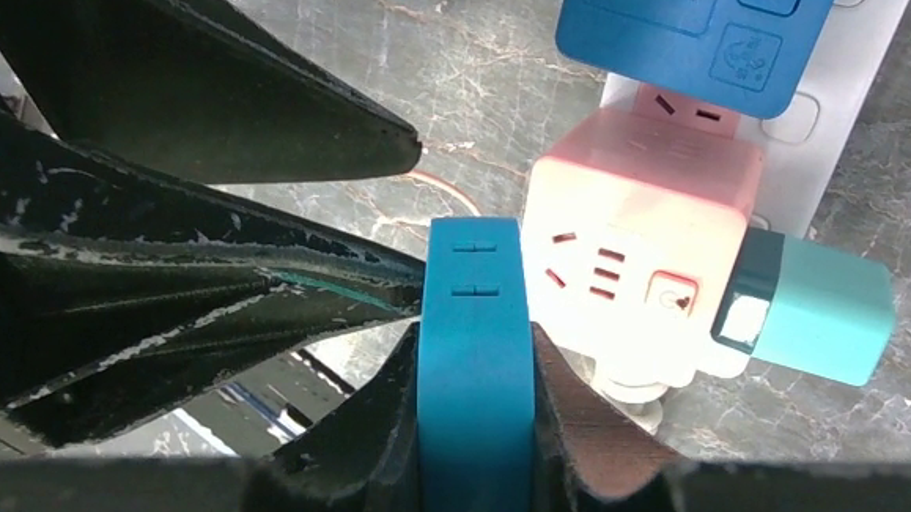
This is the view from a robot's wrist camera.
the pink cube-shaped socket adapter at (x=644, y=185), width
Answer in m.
roughly 0.058 m

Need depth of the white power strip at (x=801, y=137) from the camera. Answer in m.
roughly 0.214 m

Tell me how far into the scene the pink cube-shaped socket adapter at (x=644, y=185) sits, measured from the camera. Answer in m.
roughly 0.179 m

